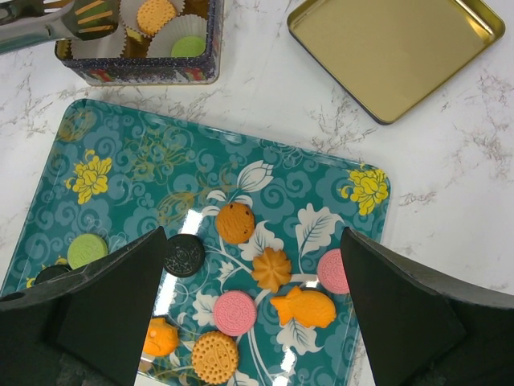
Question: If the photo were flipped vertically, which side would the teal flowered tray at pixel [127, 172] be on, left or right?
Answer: Left

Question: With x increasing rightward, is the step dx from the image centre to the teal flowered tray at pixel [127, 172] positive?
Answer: No

